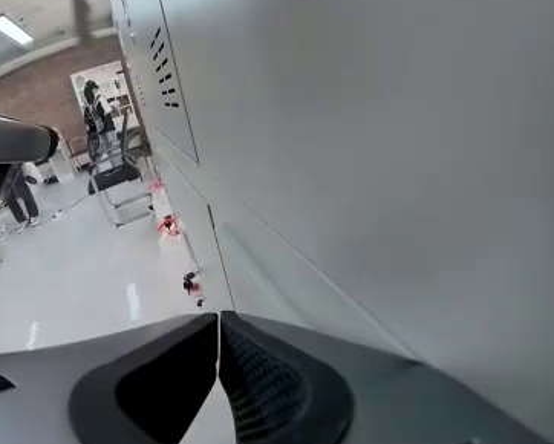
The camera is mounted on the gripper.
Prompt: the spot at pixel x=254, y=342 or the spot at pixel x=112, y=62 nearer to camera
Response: the spot at pixel x=254, y=342

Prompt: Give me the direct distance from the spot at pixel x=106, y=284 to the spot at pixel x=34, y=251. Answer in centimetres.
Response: 114 cm

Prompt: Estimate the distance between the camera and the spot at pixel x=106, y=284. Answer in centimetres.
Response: 125 cm

